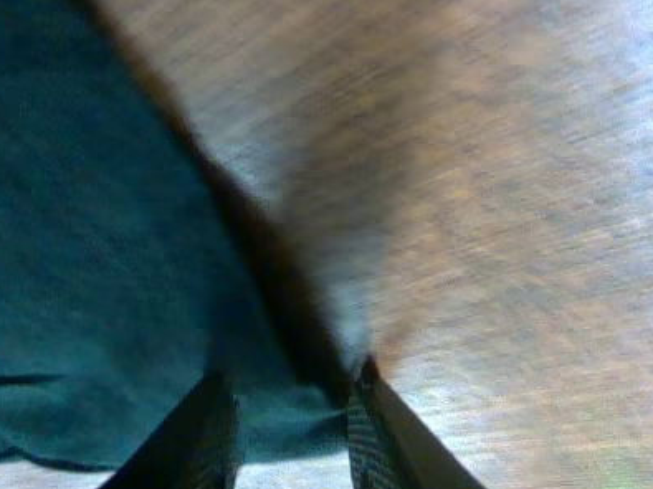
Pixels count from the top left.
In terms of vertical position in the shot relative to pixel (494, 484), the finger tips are further up.
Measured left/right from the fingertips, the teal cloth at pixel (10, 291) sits 5 centimeters left.
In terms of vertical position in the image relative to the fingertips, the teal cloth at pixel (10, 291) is further up.
